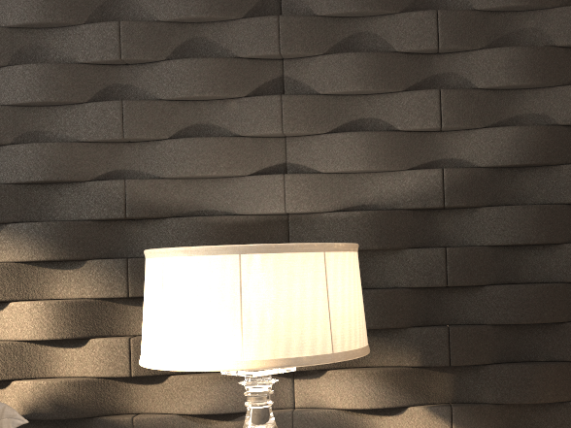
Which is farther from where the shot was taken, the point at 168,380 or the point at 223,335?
the point at 168,380

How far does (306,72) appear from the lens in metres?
2.21

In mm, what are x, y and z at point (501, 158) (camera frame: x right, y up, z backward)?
(539, 140, -2095)

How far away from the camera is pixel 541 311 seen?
2.06 m

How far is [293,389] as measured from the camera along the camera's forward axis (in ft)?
7.17

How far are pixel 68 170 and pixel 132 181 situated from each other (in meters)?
0.17

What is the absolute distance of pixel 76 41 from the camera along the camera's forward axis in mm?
2296

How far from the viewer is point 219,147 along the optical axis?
220cm

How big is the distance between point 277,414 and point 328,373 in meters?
0.16

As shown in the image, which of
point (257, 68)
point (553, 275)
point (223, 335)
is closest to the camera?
point (223, 335)

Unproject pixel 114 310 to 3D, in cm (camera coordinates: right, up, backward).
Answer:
(-43, -25, -225)

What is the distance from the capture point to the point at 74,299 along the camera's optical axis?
227 centimetres

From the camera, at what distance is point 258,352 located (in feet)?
5.10

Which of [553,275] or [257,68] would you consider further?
[257,68]

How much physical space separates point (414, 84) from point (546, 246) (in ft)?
1.74

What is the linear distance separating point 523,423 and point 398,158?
2.44ft

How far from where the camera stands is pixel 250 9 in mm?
2238

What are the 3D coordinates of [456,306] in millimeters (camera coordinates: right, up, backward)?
(434, -234, -2130)

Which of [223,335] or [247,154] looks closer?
[223,335]

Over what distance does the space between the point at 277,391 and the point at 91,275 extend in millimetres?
553

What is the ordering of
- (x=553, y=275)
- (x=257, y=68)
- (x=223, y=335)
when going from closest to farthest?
(x=223, y=335)
(x=553, y=275)
(x=257, y=68)

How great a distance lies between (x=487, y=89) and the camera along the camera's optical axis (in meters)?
2.13

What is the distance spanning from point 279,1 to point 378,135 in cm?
44
